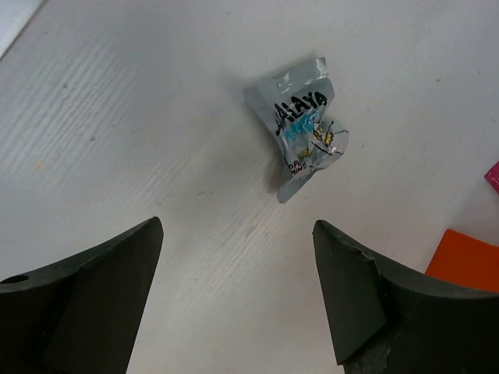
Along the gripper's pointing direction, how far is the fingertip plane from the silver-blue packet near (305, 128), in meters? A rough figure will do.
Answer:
roughly 0.10 m
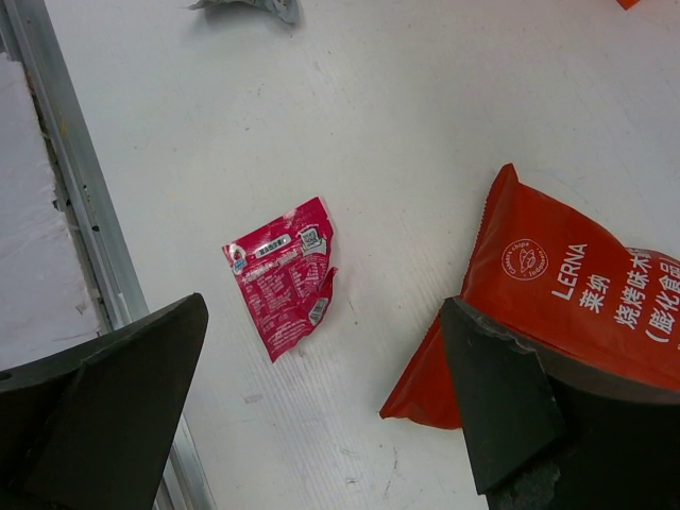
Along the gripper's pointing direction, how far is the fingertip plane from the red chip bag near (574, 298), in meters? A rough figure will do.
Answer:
roughly 0.05 m
